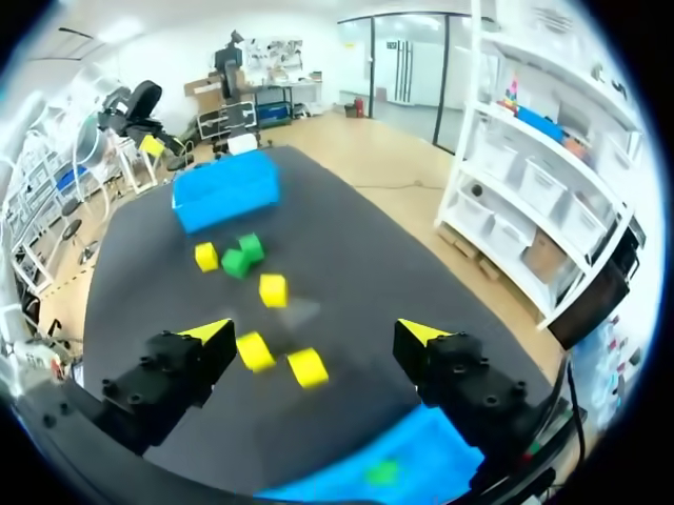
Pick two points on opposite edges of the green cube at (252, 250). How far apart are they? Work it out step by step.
Actual size ~ 4.6 cm
Opposite edges: (246, 236), (258, 261)
Size in pixels = sqrt((258 - 246)**2 + (261 - 236)**2) = 28 px
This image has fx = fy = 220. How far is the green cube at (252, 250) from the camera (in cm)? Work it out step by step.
Depth = focal length * actual size / size in pixels = 220 * 4.6 / 28 = 36.1 cm
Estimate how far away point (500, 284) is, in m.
1.07
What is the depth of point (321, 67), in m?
3.25
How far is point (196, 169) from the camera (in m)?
0.47
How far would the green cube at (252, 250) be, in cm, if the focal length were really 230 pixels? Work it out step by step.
Depth = focal length * actual size / size in pixels = 230 * 4.6 / 28 = 37.8 cm
